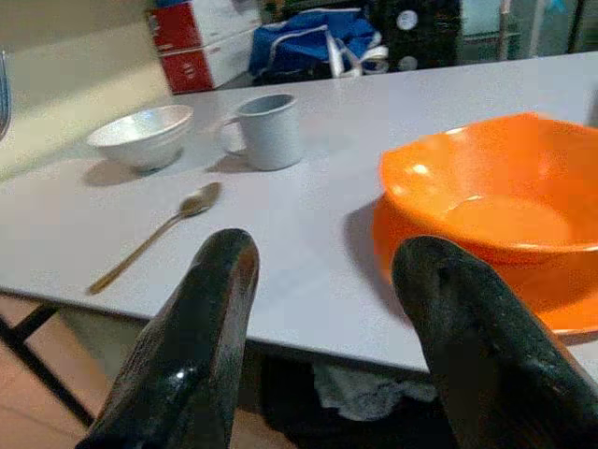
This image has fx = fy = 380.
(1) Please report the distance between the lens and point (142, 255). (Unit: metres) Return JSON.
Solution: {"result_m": 0.371}
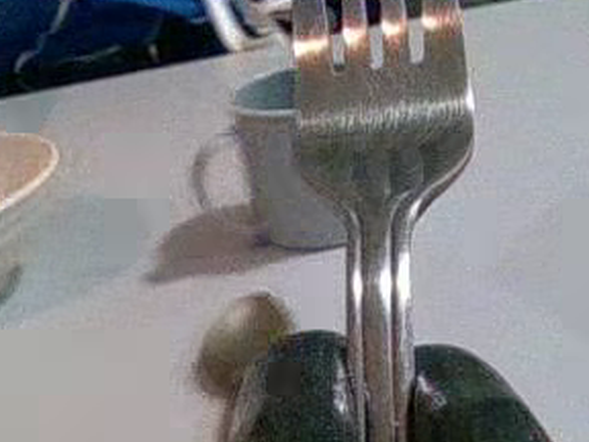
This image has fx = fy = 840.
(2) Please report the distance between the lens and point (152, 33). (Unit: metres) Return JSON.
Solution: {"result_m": 0.862}
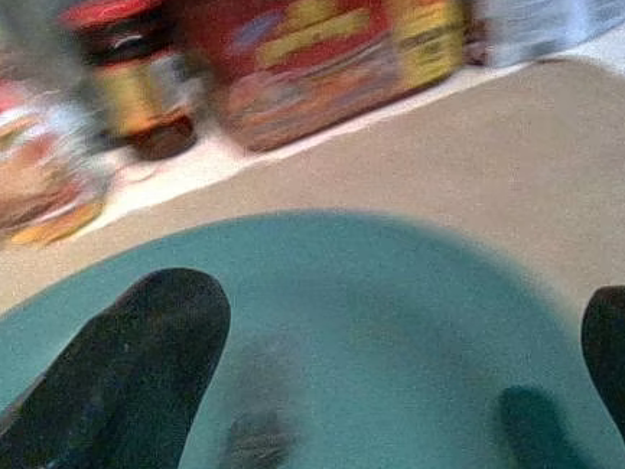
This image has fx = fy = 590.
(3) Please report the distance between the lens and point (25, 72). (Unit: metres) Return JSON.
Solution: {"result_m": 0.317}
